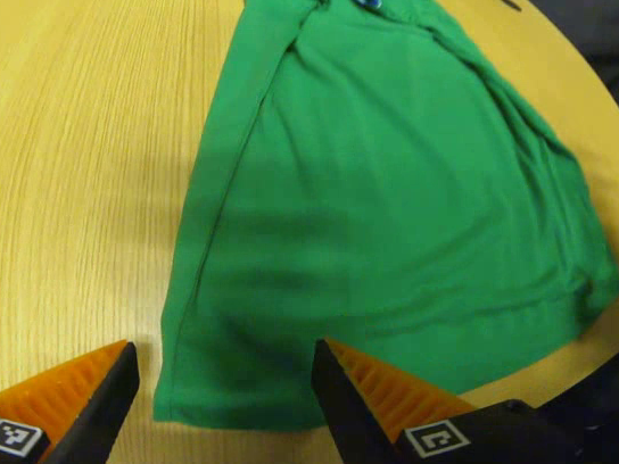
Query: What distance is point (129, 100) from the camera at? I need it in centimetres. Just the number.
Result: 20.9
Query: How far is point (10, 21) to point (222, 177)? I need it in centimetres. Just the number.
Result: 31.8
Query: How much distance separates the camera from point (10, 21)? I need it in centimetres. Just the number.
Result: 21.1
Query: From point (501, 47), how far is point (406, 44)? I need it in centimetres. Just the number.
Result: 18.7
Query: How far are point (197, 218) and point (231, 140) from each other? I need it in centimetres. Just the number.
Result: 6.1
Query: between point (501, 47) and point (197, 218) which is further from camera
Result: point (501, 47)
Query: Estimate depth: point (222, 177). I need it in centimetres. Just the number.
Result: 19.8
